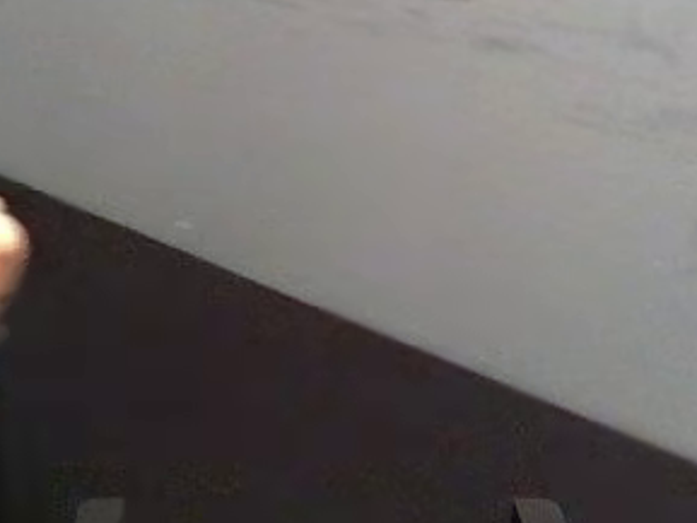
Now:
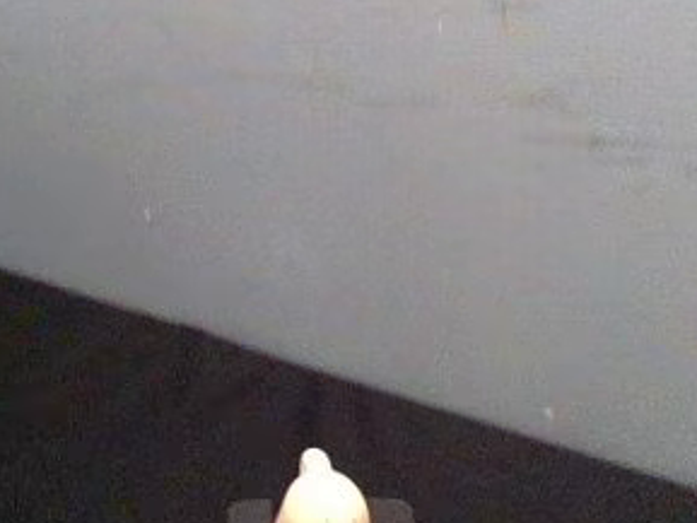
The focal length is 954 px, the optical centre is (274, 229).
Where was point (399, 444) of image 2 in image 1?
[50, 237]
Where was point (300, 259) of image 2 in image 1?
out of view
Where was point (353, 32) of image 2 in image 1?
out of view
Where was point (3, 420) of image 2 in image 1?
out of view
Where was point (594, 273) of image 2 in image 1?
[246, 103]
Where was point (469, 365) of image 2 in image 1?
[125, 176]
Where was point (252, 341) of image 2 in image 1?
out of view
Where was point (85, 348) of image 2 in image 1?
out of view
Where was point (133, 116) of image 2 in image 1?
out of view
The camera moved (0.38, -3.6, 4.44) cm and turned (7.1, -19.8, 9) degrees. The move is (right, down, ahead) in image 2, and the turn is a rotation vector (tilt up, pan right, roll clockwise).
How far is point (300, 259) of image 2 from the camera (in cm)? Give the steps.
Match in image 1: out of view, so can't triangulate
Depth by eye ≈ 56.1 cm
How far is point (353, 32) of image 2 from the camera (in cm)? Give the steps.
Match in image 1: out of view, so can't triangulate
Depth by eye ≈ 47.6 cm
